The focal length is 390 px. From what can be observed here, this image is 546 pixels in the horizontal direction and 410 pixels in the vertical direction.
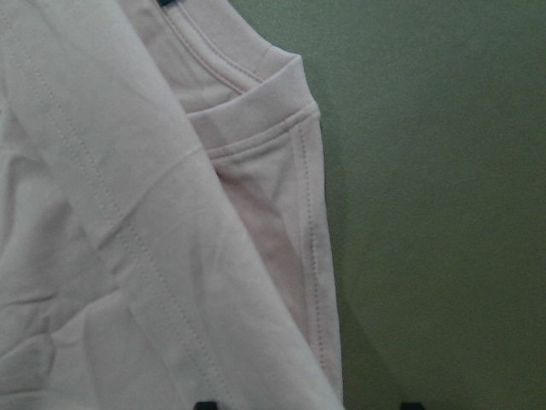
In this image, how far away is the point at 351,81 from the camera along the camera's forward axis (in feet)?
0.505

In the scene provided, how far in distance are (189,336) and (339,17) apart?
5.31 inches

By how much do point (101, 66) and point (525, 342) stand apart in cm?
18.7

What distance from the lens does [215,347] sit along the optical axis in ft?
0.454

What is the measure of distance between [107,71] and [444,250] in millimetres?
143

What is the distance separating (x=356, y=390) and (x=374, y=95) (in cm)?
11.2

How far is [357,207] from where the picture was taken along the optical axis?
5.92 inches

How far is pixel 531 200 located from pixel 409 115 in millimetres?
54

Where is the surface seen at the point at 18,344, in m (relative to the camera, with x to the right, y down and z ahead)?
(-0.102, 0.056, 0.157)

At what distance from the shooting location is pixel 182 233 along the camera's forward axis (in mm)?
142

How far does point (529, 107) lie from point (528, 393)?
10.4cm

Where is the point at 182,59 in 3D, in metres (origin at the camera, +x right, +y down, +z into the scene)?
(-0.037, -0.058, 0.160)

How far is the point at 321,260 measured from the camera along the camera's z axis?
0.491 feet

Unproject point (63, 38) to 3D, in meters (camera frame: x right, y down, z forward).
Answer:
(-0.082, -0.064, 0.153)

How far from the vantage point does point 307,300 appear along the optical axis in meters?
0.149

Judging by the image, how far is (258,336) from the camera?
0.437ft

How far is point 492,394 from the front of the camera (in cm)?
14.1

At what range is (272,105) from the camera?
15.2 cm
